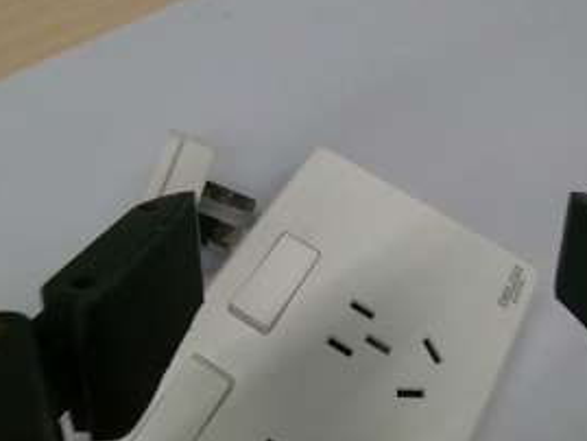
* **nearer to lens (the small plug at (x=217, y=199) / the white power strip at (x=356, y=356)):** The white power strip
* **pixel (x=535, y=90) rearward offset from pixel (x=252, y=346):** 6 centimetres
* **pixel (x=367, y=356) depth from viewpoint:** 13 centimetres
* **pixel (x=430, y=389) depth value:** 13 centimetres
